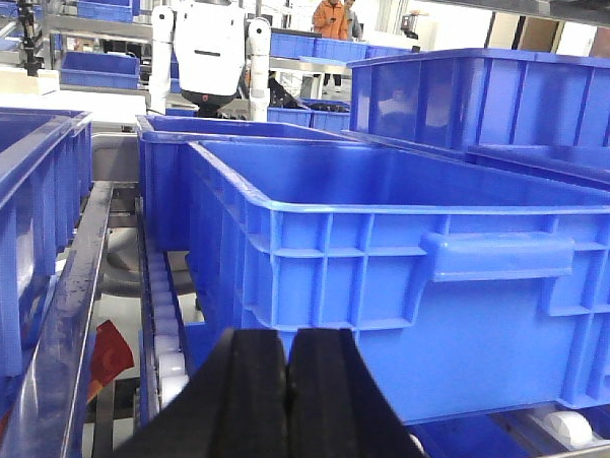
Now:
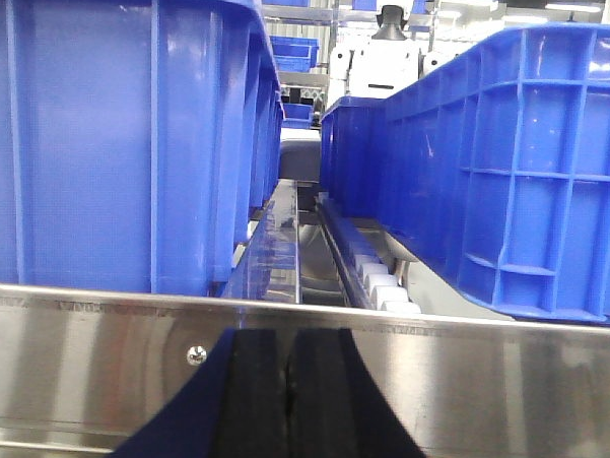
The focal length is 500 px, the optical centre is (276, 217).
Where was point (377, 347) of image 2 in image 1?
out of view
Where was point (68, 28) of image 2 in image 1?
out of view
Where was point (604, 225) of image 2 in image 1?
hidden
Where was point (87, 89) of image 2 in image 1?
out of view
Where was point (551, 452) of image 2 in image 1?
out of view
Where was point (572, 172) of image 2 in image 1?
[319, 324]
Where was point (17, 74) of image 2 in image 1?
out of view
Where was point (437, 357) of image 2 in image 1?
out of view
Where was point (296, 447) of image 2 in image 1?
on the gripper
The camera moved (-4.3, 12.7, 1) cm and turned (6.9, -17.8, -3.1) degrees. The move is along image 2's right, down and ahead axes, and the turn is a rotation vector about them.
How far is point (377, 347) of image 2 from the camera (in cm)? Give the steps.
In image 1: out of view, so can't triangulate
Depth by eye ≈ 24.0 cm
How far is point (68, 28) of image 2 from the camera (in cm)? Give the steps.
In image 1: out of view, so can't triangulate
Depth by eye ≈ 22.9 cm
